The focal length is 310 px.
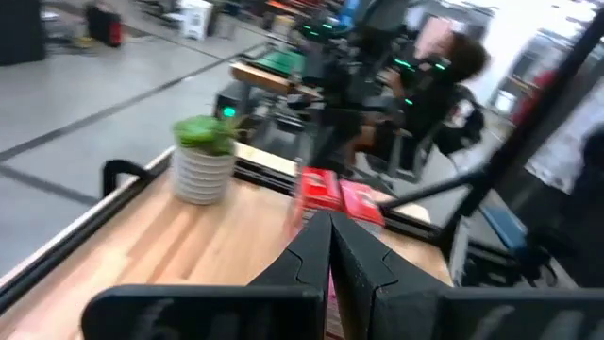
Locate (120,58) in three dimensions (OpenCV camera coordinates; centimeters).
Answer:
(-236.5, -147.6, 390.2)

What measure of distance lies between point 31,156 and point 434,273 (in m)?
2.493

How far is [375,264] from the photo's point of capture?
0.219 feet

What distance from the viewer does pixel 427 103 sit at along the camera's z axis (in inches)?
73.88

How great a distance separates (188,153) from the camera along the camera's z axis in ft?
1.992

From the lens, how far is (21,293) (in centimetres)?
40.9

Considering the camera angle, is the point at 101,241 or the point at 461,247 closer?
the point at 101,241

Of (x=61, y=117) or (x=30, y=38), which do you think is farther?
(x=30, y=38)

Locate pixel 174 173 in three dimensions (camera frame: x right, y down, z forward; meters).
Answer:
(-0.277, 0.001, 0.651)

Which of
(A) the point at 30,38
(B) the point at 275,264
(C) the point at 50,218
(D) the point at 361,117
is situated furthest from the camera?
(A) the point at 30,38

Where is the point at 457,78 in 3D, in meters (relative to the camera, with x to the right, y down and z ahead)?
(0.918, -0.561, 1.817)

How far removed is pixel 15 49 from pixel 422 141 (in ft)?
12.129

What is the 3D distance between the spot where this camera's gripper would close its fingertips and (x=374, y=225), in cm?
23.9

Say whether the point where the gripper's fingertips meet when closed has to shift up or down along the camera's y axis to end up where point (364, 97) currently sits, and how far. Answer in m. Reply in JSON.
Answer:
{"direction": "up", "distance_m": 0.119}

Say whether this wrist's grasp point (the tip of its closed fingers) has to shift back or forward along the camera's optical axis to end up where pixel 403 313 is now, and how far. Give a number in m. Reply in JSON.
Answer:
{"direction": "back", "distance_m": 0.063}

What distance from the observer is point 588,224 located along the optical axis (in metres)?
0.754

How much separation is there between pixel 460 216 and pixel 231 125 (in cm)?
59.9

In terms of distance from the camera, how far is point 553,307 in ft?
0.116

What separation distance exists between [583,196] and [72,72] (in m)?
4.108

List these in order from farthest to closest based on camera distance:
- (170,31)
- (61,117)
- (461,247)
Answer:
1. (170,31)
2. (61,117)
3. (461,247)

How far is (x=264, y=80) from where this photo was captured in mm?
1744

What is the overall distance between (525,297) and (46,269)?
0.587 meters

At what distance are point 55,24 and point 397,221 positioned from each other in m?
4.775

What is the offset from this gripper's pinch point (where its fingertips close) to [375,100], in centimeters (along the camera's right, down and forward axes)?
(8.3, -11.4, 29.1)

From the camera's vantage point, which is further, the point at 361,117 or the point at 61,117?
the point at 61,117

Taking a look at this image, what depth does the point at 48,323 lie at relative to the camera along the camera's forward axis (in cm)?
39.1

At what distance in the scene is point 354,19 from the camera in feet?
1.277
